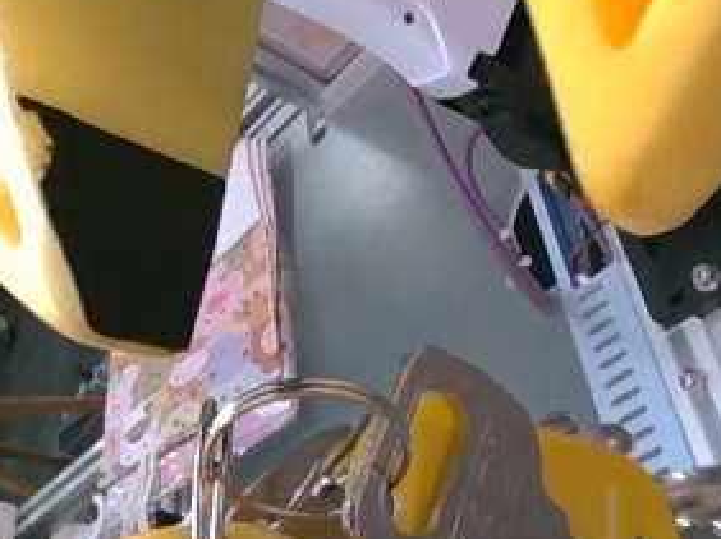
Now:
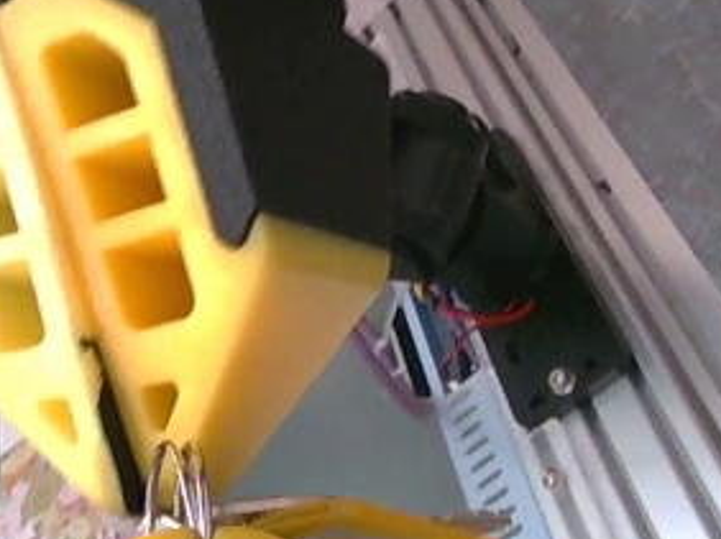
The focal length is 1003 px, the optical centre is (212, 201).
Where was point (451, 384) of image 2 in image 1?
[580, 277]
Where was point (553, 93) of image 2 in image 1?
out of view
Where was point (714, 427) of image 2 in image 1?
out of view
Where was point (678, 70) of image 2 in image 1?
out of view
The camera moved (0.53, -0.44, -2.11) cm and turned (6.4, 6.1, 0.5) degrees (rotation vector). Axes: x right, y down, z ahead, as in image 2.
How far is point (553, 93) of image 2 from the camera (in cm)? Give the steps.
Match in image 1: out of view, so can't triangulate
Depth ≈ 62.5 cm
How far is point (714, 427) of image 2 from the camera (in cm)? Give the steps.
Match in image 1: out of view, so can't triangulate
Depth ≈ 44.6 cm
